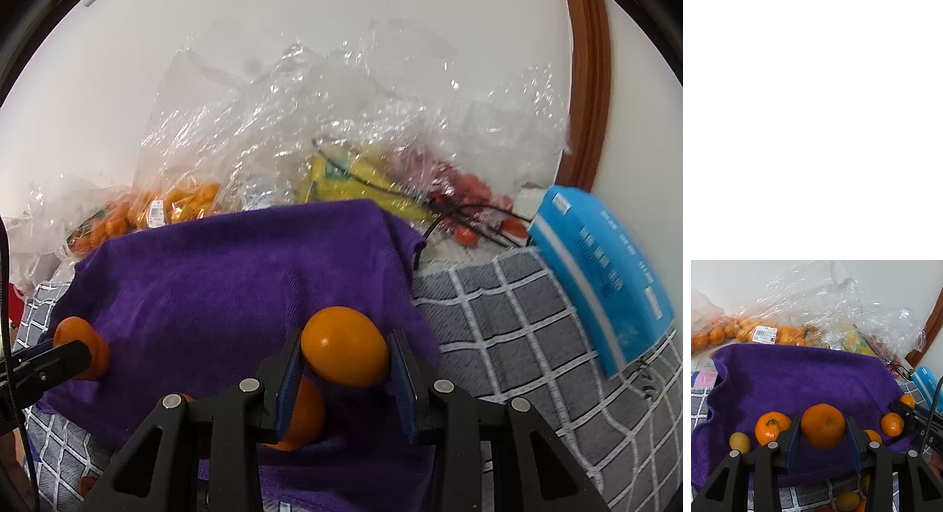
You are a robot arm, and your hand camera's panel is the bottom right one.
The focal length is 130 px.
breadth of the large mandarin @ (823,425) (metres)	0.037
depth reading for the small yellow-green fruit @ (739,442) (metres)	0.109
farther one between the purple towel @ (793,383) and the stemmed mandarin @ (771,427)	purple towel
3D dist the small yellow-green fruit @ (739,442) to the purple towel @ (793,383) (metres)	0.127
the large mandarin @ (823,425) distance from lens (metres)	0.099
